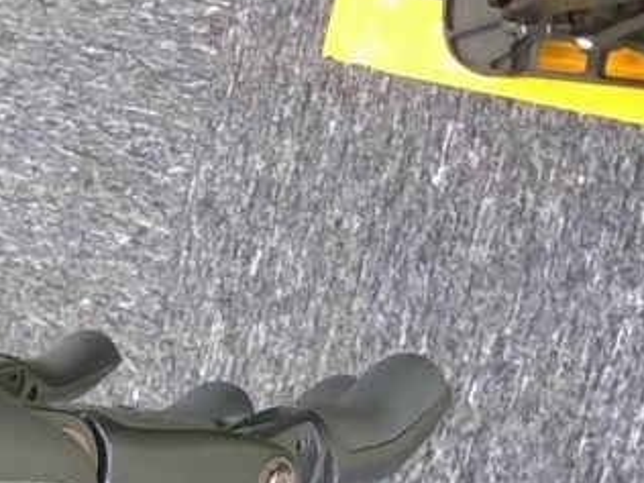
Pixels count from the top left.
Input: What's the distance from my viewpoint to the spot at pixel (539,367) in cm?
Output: 62.0
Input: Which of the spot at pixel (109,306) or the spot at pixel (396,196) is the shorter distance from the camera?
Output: spot at pixel (396,196)
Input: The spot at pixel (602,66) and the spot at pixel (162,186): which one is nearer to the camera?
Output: spot at pixel (602,66)
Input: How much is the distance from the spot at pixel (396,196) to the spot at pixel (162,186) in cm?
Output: 22.6
